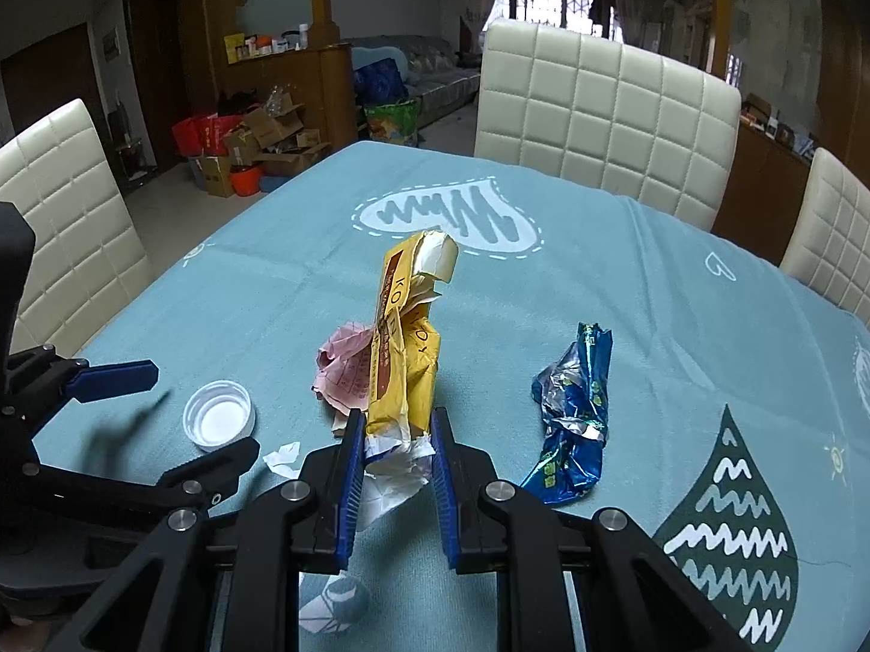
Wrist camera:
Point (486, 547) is 8.3 cm above the table.
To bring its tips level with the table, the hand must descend 4.0 cm.
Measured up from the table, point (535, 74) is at 11.2 cm.
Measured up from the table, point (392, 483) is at 5.3 cm.
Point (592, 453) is 1.9 cm above the table.
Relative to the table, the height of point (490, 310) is 0.0 cm.
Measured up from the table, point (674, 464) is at 0.0 cm.
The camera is 16.0 cm above the table.
